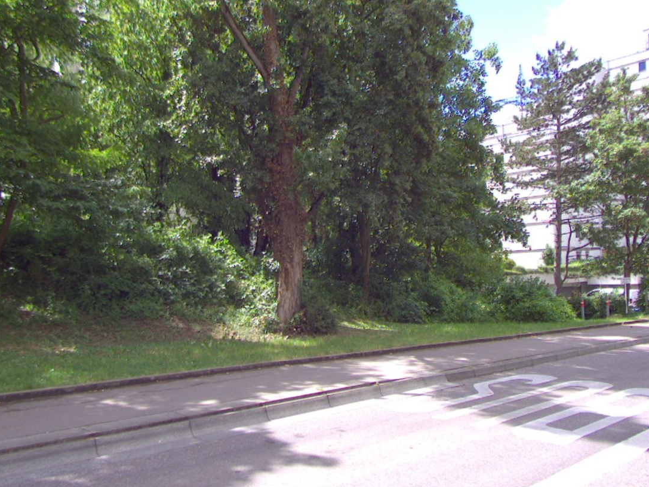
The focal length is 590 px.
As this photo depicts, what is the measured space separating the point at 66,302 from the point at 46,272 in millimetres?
1627

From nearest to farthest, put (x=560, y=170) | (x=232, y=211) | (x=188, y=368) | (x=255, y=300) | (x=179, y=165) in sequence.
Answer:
(x=188, y=368) < (x=255, y=300) < (x=232, y=211) < (x=179, y=165) < (x=560, y=170)

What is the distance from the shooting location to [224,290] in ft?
47.4

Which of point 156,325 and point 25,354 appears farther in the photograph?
point 156,325

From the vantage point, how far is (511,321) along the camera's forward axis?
17.8 m

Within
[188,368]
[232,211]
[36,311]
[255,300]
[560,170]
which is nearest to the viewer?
[188,368]

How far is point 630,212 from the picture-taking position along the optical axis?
79.5ft

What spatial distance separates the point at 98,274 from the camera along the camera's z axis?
1394 cm

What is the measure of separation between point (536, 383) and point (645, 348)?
6.03m

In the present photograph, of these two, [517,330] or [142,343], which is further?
[517,330]

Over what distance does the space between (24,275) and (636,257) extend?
23.7 meters

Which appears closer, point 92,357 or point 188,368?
point 188,368

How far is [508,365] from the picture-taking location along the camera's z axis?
10373mm

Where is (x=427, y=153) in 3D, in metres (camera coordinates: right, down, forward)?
(2.50, -2.15, 15.29)

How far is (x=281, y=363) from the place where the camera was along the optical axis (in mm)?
9138

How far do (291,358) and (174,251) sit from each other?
6249mm

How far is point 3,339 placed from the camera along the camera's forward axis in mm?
9999

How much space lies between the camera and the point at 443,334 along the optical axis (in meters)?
13.4

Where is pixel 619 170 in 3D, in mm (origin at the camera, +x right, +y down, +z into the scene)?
(11558, -2760, 25201)

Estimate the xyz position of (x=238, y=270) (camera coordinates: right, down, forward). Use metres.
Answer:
(-2.47, 0.73, 16.70)

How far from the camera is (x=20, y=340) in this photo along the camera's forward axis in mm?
10104

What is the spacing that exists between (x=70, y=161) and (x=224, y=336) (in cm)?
554

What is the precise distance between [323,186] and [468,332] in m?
4.76
